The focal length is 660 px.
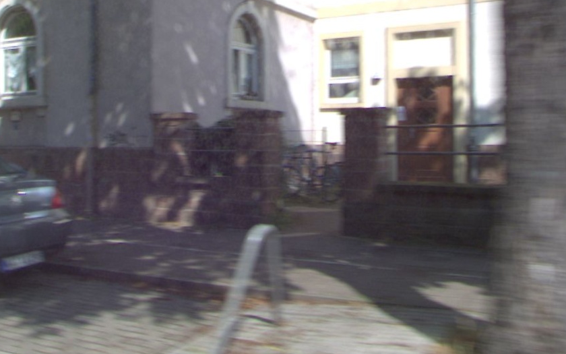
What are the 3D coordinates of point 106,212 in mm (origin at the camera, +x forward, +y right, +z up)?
(10688, -2885, -559)

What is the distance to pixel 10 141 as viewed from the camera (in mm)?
11872

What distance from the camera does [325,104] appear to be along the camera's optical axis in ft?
50.7

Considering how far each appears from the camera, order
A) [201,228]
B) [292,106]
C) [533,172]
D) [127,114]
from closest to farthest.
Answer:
[533,172]
[201,228]
[127,114]
[292,106]

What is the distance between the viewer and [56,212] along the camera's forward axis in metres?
6.66

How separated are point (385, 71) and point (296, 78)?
1942 mm

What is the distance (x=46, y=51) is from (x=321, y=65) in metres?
6.54

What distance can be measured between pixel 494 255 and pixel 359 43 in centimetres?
829

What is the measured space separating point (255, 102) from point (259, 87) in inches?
21.2

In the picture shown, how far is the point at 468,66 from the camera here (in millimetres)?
13867

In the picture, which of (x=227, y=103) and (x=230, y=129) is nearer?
(x=230, y=129)

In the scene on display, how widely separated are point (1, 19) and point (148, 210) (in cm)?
482

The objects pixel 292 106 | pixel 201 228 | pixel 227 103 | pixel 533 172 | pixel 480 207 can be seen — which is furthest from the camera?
pixel 292 106

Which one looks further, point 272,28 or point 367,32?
point 367,32

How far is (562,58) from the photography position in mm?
3449

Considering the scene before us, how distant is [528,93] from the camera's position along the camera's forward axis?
11.6ft

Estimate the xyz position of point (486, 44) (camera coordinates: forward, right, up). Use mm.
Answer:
(13711, 4136, 2599)

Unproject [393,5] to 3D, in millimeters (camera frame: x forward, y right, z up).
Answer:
(14559, 2401, 3629)

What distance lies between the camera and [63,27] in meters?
11.1

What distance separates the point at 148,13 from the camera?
1019 cm

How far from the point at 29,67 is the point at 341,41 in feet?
23.1

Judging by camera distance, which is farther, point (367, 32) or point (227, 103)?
point (367, 32)

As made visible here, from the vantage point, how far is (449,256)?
771 cm
